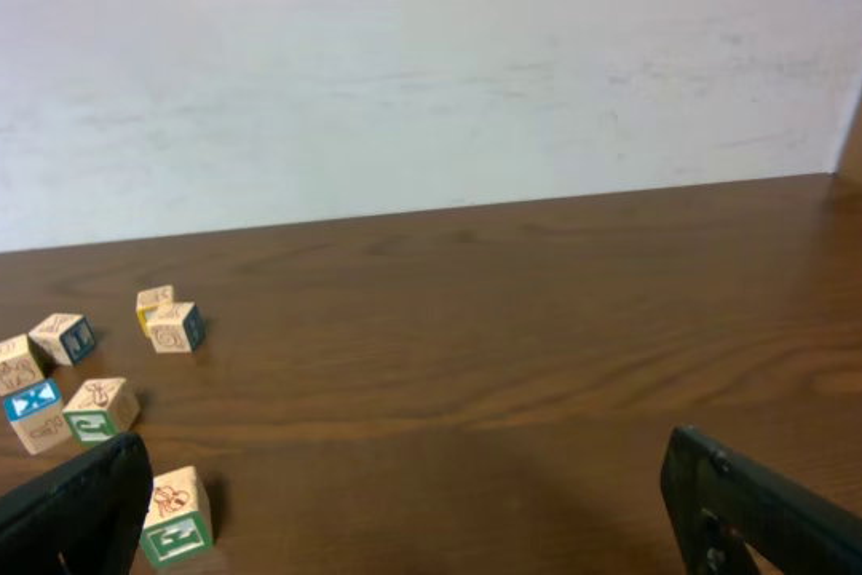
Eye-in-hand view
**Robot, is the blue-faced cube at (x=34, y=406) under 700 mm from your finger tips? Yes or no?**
Yes.

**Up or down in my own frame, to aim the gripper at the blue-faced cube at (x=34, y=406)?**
down

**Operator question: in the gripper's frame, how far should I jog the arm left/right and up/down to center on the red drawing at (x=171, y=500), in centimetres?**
left 11 and down 13

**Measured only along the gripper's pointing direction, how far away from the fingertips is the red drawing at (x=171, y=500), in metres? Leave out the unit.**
0.12

